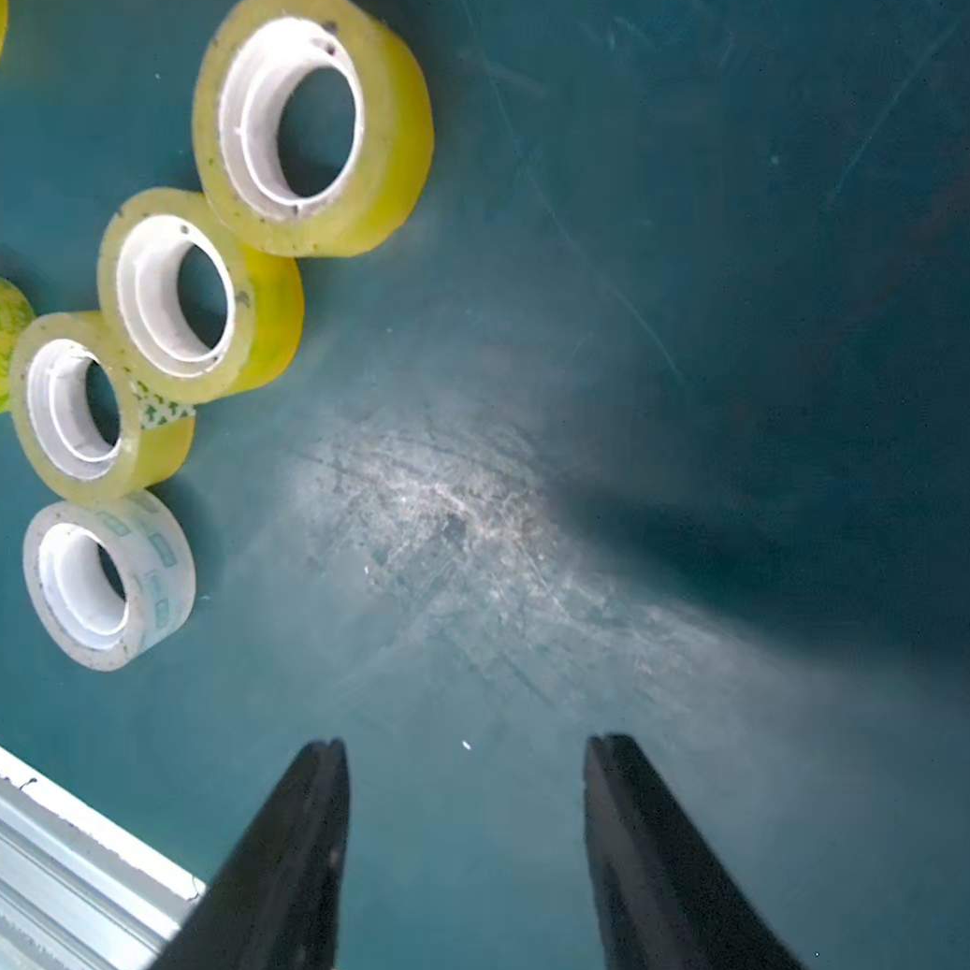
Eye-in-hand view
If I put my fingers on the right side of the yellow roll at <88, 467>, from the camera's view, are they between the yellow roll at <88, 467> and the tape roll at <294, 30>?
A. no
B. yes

B. yes

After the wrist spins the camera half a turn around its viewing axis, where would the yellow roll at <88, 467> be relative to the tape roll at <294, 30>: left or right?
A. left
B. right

B. right

